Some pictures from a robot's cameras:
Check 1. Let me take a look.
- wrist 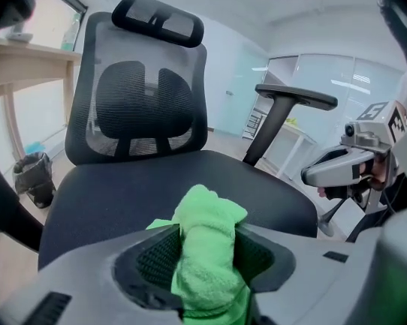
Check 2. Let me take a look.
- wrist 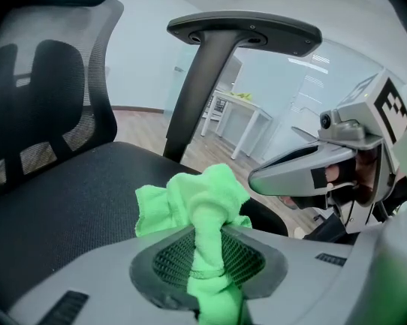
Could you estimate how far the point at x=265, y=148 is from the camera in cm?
171.6

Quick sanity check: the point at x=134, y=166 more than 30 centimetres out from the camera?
No

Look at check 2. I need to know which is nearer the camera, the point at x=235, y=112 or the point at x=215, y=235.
point at x=215, y=235

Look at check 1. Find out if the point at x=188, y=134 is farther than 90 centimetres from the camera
No

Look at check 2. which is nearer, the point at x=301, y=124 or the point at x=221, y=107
point at x=301, y=124

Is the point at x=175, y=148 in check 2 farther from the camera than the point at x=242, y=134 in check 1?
No

